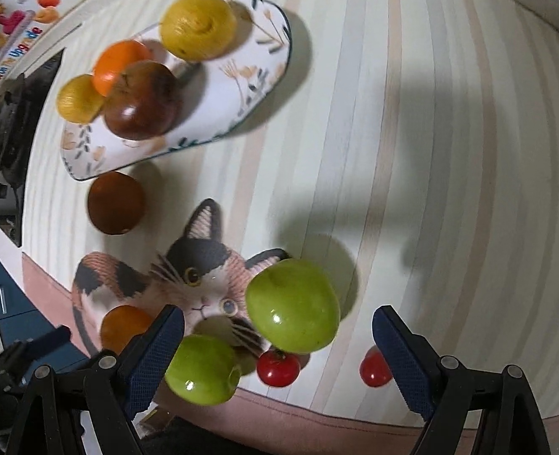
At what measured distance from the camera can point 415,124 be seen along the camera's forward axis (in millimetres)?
158

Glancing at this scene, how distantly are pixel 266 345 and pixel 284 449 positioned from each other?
12.3cm

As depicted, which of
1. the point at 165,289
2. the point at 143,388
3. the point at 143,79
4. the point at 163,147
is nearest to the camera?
the point at 143,388

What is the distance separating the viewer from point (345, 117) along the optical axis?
171mm

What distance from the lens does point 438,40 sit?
0.147m

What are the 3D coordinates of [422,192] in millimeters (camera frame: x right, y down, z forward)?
(98, -24, 158)

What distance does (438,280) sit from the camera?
0.508ft

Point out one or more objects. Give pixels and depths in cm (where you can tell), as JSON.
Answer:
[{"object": "brown fruit", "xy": [115, 203], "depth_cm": 17.1}, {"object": "gas hob", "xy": [6, 119]}, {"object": "flowered oval plate", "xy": [254, 64], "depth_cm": 17.7}, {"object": "dark brown-red fruit", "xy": [141, 100], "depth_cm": 14.7}]

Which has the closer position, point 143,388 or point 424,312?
point 143,388

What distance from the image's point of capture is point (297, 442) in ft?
0.588

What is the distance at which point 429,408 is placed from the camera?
0.176 feet

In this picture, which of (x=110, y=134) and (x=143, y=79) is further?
(x=110, y=134)

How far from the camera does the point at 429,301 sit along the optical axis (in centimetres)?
15.6

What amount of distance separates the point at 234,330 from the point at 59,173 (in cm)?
32.0

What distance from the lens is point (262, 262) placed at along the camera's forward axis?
186mm

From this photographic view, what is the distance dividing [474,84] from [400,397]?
0.857 feet

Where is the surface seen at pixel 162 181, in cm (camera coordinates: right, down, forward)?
(-10.2, -4.0, 20.8)

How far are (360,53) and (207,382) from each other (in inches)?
10.53
